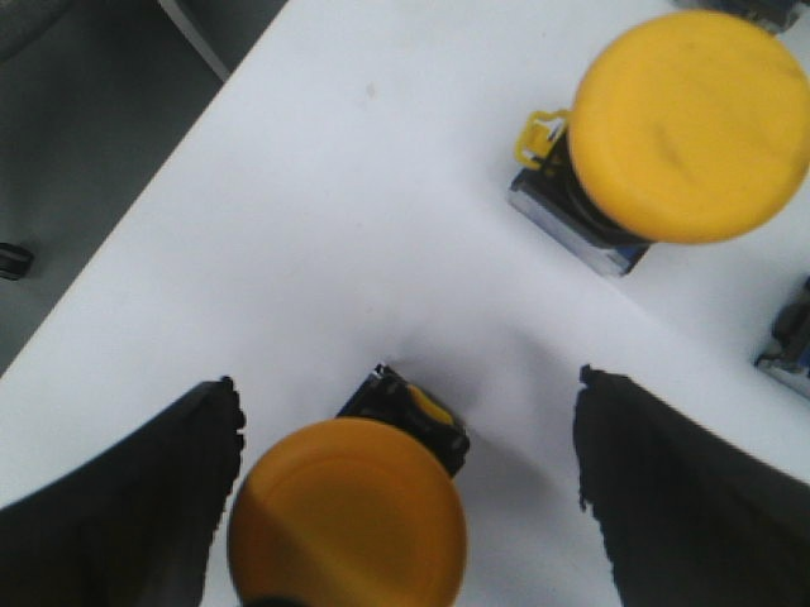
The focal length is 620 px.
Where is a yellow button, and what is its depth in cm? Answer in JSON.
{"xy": [347, 519], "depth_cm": 9.7}
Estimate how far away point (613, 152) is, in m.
0.099
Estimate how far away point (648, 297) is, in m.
0.170
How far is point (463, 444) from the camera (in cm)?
13.3
